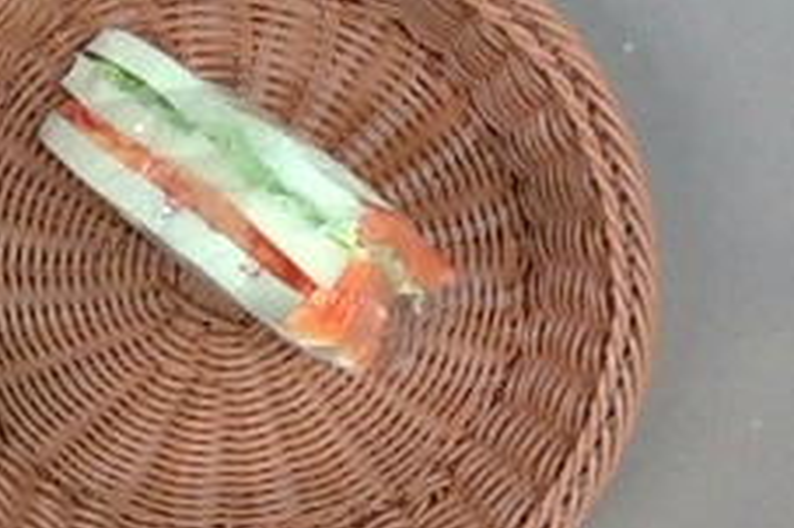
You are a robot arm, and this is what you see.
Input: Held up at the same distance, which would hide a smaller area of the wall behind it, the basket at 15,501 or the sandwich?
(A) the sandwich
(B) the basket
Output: (A) the sandwich
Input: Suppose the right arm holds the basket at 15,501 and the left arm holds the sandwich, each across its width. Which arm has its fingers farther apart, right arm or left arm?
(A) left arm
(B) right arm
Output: (B) right arm
